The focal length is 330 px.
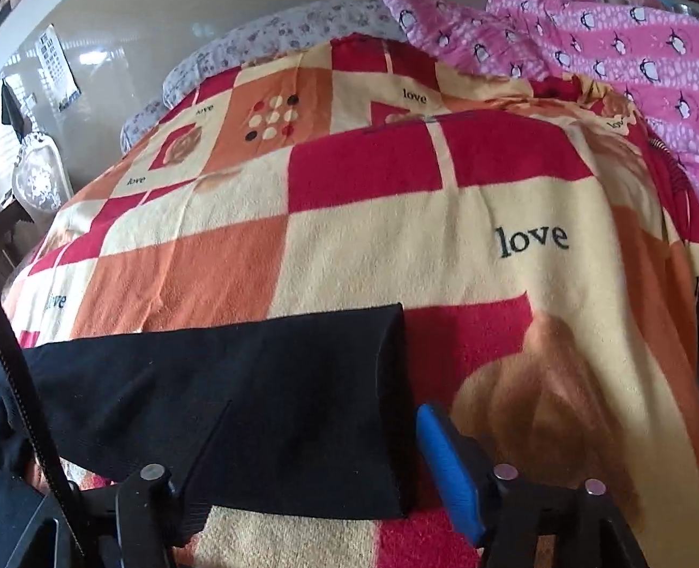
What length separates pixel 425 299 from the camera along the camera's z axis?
19.4cm

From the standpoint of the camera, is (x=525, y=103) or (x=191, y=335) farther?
(x=525, y=103)

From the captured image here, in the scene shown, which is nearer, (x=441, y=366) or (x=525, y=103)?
(x=441, y=366)

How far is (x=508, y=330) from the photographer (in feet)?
0.533

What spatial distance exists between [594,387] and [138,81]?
1.663 metres

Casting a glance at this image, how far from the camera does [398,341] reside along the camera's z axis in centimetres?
16.2

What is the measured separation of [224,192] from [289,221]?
8.3cm

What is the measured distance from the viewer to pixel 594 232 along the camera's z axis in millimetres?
176

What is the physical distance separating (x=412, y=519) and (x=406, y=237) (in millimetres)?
175

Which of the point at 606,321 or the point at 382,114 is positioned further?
the point at 382,114

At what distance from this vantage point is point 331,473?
114 mm

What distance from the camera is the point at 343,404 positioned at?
0.134 m

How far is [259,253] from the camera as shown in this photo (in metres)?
0.252

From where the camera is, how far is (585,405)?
0.112 m

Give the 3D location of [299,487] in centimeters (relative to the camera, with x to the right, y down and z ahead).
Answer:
(-1.9, 8.1, 11.3)

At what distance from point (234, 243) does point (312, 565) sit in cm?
23.8

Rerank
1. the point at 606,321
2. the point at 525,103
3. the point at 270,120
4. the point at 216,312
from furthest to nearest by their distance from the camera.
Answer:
the point at 270,120 > the point at 525,103 > the point at 216,312 > the point at 606,321

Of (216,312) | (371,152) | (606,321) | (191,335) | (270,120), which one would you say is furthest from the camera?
(270,120)

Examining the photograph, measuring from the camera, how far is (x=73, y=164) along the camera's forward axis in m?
1.221

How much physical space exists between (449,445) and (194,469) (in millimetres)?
72

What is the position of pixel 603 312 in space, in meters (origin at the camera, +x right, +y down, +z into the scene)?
(0.139, 0.011, 0.141)

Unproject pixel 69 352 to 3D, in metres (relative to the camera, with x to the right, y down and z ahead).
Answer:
(-0.257, 0.055, 0.218)

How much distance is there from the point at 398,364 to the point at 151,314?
211mm
